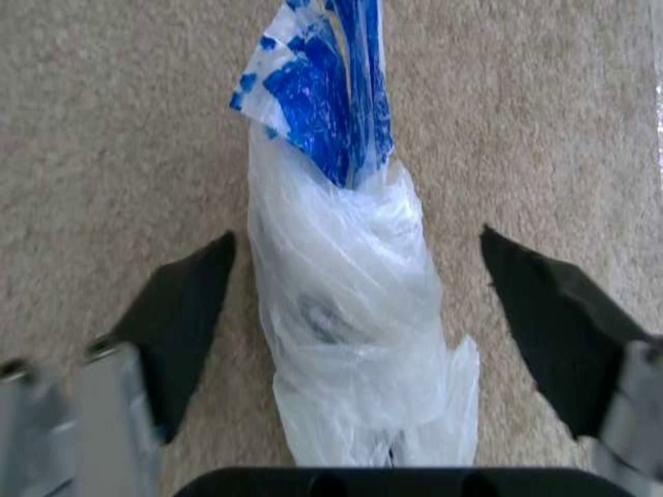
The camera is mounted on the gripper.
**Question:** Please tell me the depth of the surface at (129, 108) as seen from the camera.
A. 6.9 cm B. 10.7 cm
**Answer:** B. 10.7 cm

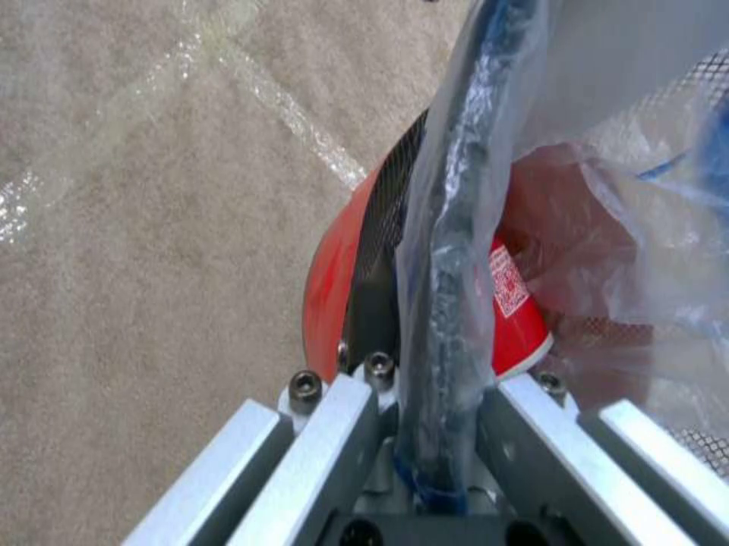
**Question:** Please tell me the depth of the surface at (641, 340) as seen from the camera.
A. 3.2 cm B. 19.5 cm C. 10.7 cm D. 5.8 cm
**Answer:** B. 19.5 cm

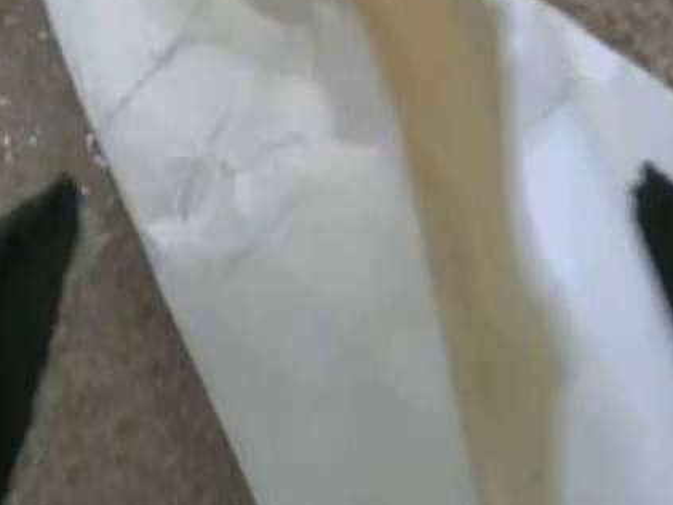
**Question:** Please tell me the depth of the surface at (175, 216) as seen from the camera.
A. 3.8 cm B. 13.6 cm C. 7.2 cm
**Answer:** B. 13.6 cm

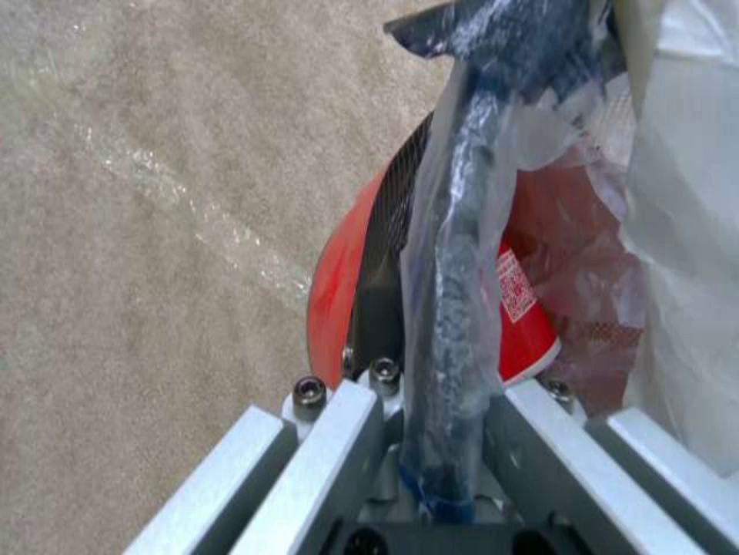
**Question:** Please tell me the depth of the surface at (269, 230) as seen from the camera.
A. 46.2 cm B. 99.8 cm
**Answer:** A. 46.2 cm

